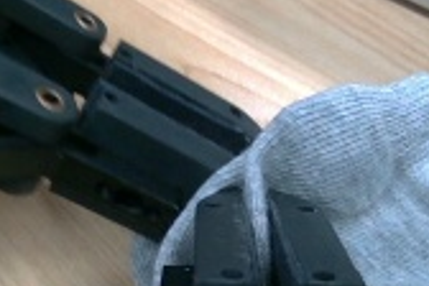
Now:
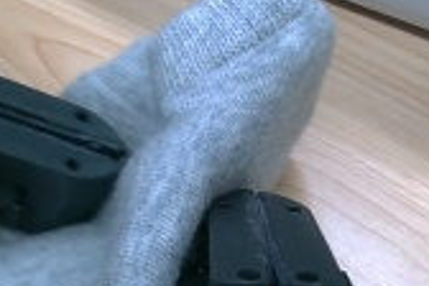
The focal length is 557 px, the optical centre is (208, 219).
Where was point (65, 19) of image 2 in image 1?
[215, 46]
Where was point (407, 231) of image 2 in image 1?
out of view
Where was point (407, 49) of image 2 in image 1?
out of view
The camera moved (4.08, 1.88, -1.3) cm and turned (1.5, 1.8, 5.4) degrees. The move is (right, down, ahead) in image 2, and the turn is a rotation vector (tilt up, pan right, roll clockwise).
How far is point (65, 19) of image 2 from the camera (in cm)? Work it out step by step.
Match in image 1: (215, 46)
Lens distortion: small
With the camera's turn undone = (215, 46) rotated by (-1.5, -1.8, -5.4) degrees = (182, 63)
Shift in x = 182 - 65 = 117 px
Pixels from centre = 182 - 208 = -26 px
Depth = (focal length * move right - pixels from centre * move ahead) / shift = (557 * 4.08 - (-26) * (-1.3)) / 117 = (2272.56 - 33.8) / 117 = 2238.76 / 117 = 19.1 cm
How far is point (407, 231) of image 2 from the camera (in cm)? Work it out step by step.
Match in image 1: out of view, so can't triangulate
Estimated depth: about 12.8 cm
